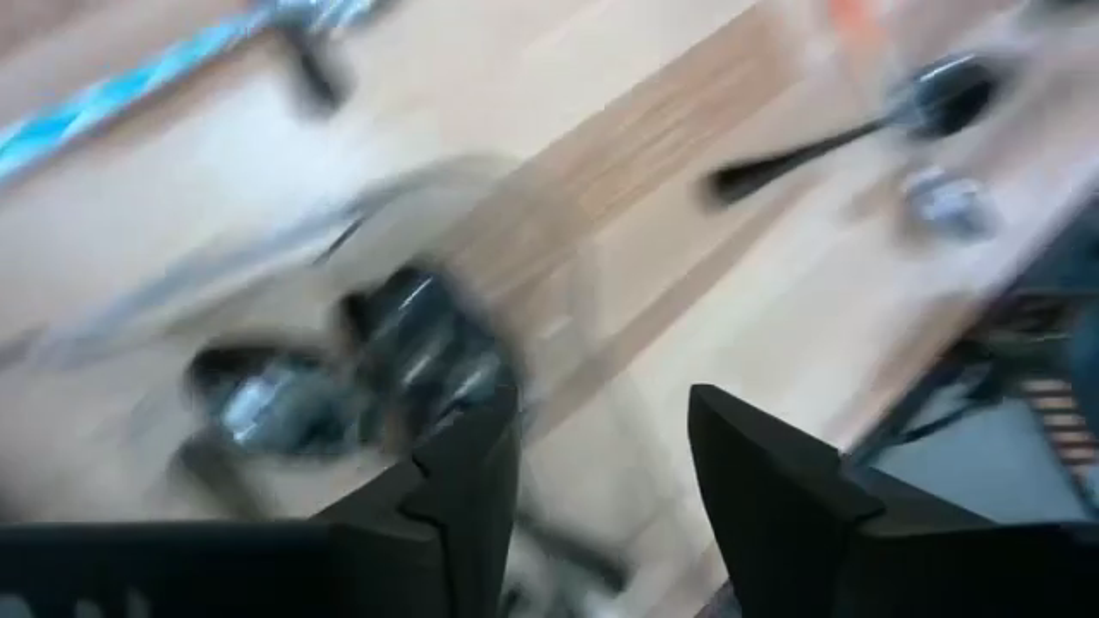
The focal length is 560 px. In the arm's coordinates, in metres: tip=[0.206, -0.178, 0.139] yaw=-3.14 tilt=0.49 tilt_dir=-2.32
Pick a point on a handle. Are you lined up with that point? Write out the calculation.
Handle: pixel (746, 177)
Going straight down, the gripper lands at: (467, 359)
Error right in the picture ~ 0.149 m
Error up in the picture ~ 0.092 m
Picture right, in the arm's axes = (cos(yaw), sin(yaw)) = (cos(-3.14), sin(-3.14)) = (-1.000, -0.002)
Picture up, in the arm's axes = (-sin(yaw), cos(yaw)) = (0.002, -1.000)
Move = error right * picture right + error up * picture up = 0.149 * (-1.000, -0.002) + 0.092 * (0.002, -1.000) = (-0.149, -0.092) m
New position = tip + move = (0.206, -0.178) + (-0.149, -0.092) = (0.057, -0.270) m
Distance to move = sqrt((-0.149)**2 + (-0.092)**2) = 0.175 m
Lined up (within 0.02 m)? 0.175 >= 0.02, so no
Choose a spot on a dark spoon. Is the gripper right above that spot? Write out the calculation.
Dark spoon: pixel (952, 91)
Going straight down, the gripper lands at: (467, 359)
Error right in the picture ~ 0.301 m
Error up in the picture ~ 0.158 m
Picture right, in the arm's axes = (cos(yaw), sin(yaw)) = (cos(-3.14), sin(-3.14)) = (-1.000, -0.002)
Picture up, in the arm's axes = (-sin(yaw), cos(yaw)) = (0.002, -1.000)
Move = error right * picture right + error up * picture up = 0.301 * (-1.000, -0.002) + 0.158 * (0.002, -1.000) = (-0.301, -0.159) m
New position = tip + move = (0.206, -0.178) + (-0.301, -0.159) = (-0.095, -0.337) m
Distance to move = sqrt((-0.301)**2 + (-0.159)**2) = 0.340 m
Lined up (within 0.02 m)? 0.340 >= 0.02, so no
